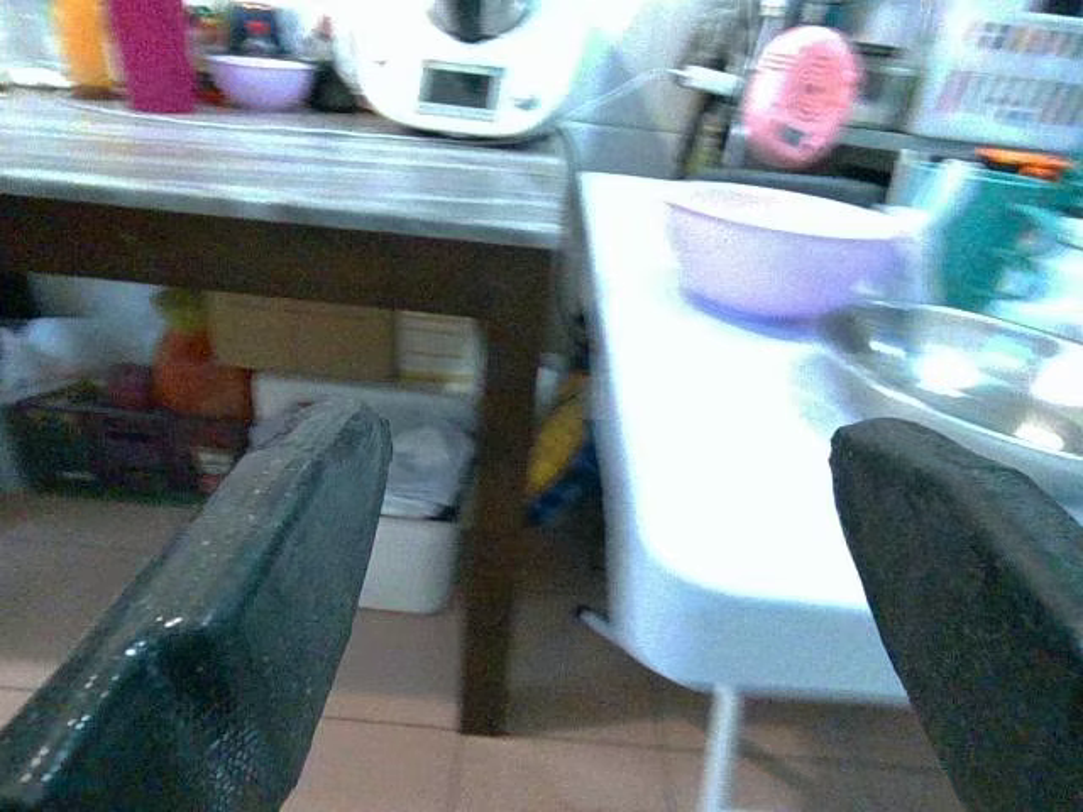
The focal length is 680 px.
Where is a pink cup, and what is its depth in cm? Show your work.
Pixel: (153, 68)
Endpoints: (122, 60), (187, 50)
Size in the image = √((187 − 122)² + (60 − 50)²) = 66 px
Real size ≈ 7.8 cm
Depth = focal length × real size / size in the image = 680 × 7.8 / 66 = 80.4 cm
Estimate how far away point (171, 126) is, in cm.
78.4
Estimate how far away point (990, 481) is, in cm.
7.4
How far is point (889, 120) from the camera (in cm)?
84.1
